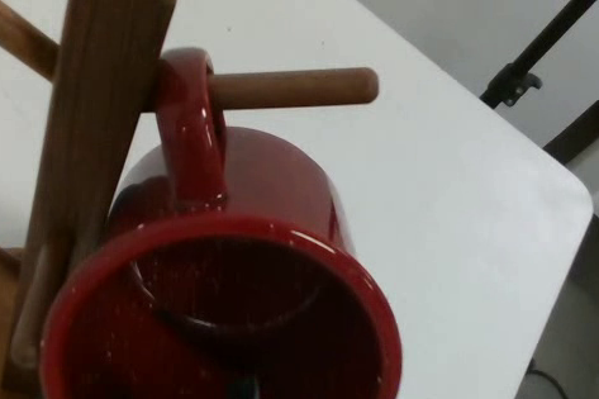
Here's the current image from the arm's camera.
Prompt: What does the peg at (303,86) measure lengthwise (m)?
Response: 0.04 m end to end.

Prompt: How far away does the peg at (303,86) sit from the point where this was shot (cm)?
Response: Estimated at 20 cm.

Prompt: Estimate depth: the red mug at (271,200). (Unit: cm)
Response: Maybe 21 cm.

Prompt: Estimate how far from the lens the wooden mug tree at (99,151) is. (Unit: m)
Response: Around 0.22 m.

